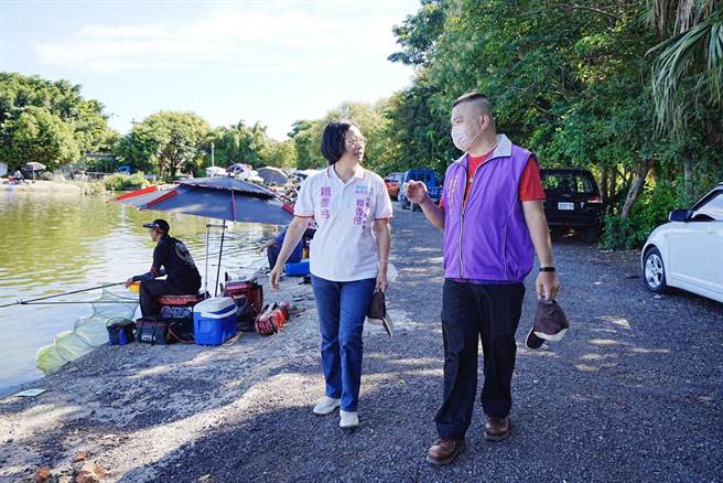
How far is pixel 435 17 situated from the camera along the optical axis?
2945 centimetres

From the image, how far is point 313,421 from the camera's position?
3.64 m

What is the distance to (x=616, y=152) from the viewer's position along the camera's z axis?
11328 millimetres

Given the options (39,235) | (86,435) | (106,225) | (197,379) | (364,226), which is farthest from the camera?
(106,225)

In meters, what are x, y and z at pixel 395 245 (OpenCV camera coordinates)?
(0.86, 0.10, 13.93)

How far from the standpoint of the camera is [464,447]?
3145mm

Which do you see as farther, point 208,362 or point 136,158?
point 136,158

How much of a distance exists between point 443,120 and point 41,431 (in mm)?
26282

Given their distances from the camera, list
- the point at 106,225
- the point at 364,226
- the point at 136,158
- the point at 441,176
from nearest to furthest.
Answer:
the point at 364,226, the point at 106,225, the point at 441,176, the point at 136,158

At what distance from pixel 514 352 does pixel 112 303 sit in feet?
22.2

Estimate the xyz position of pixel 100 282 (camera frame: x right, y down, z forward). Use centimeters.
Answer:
(-574, 91, 1198)

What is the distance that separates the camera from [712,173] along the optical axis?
10.0 metres

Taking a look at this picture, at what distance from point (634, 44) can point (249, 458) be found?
36.1ft

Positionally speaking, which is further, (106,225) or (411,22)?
(411,22)

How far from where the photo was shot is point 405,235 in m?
16.1

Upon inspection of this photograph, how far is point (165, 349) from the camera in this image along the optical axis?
21.5ft

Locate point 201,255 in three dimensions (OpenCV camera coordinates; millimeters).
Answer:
(-4615, 396, 15641)

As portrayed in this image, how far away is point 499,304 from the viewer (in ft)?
9.38

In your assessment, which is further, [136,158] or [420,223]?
[136,158]

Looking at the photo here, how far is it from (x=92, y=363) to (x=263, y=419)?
3.52 m

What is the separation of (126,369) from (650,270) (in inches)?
283

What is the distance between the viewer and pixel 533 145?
1625 cm

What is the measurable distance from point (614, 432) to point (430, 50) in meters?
31.8
